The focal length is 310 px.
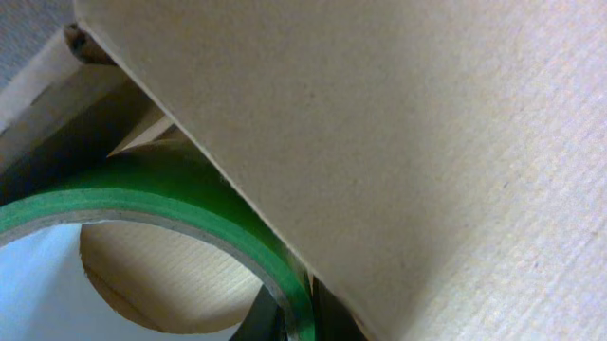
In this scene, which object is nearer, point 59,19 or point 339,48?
point 339,48

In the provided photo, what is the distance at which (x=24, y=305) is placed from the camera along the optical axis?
9.8cm

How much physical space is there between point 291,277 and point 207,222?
0.024 meters

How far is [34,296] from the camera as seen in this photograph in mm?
101

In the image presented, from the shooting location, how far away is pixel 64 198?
0.064 meters

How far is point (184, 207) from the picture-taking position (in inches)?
2.59

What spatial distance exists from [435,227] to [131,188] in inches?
2.60

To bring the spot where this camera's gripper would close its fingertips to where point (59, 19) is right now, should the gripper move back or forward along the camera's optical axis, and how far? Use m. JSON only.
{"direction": "forward", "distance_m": 0.042}

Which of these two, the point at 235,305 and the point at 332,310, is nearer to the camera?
the point at 332,310

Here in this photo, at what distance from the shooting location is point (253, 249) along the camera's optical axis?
69 millimetres

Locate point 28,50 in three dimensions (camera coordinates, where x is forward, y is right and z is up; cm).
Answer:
(14.0, -12.5, 5.5)

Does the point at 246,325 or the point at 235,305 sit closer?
the point at 246,325

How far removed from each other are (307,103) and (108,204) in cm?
4.7

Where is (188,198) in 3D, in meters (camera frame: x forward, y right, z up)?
(0.067, -0.025, -0.006)

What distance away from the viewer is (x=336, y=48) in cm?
5.8

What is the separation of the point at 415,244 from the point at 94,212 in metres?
0.069

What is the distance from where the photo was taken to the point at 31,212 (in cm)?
6.4

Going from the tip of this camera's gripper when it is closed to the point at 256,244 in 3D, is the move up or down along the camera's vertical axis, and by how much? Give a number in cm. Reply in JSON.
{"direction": "up", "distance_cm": 1.8}

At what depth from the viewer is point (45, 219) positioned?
0.064 m

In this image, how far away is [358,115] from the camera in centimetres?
6.1

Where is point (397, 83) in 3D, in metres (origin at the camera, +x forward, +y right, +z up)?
(0.061, 0.019, 0.017)

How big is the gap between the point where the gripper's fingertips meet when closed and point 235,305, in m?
0.064

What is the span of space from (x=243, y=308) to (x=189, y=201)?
0.097 meters

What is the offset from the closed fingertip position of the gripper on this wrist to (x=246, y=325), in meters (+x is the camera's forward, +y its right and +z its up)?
(-0.034, -0.011, 0.004)

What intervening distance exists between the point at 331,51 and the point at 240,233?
4.3 cm
